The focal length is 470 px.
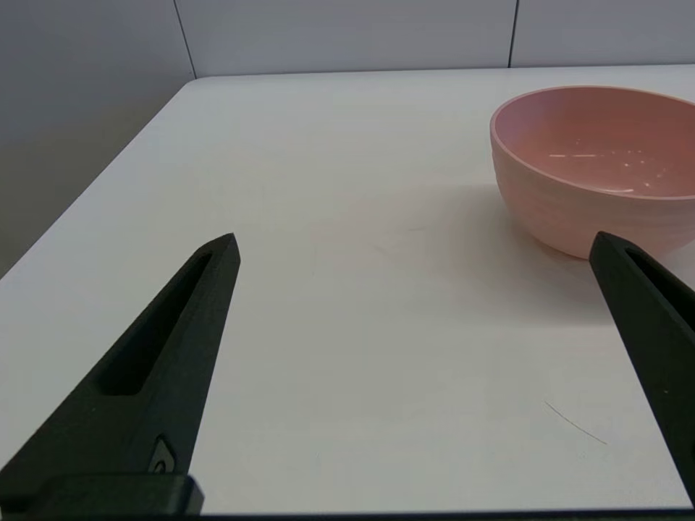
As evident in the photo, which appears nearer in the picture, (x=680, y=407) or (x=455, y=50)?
(x=680, y=407)

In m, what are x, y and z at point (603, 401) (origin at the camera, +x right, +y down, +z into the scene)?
(0.123, 0.068, 0.212)

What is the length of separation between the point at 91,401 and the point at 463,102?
0.495 metres

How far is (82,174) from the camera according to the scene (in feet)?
2.381

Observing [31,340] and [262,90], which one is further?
[262,90]

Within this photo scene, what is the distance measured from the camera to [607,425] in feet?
0.664

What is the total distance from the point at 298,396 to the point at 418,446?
6.4 cm

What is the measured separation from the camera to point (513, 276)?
0.931 ft

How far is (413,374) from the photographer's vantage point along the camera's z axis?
0.773 feet

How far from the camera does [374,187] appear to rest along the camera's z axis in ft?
1.235

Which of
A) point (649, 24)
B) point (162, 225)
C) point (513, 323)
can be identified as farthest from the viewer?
point (649, 24)

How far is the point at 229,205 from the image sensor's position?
0.374m

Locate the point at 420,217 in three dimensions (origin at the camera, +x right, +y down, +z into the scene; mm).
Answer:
(55, -32, 341)

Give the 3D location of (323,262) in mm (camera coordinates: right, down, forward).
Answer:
(-15, 1, 310)

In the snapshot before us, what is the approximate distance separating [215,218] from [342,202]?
0.096m

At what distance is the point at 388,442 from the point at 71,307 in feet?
0.702

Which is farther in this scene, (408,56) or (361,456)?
(408,56)

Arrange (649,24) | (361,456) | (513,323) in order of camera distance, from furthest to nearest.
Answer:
(649,24)
(513,323)
(361,456)

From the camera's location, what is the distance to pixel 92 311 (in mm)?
294

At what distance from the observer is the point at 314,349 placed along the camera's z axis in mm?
255

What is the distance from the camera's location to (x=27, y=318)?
0.968 feet

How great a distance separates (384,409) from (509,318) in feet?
0.298

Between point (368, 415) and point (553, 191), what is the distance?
0.484ft
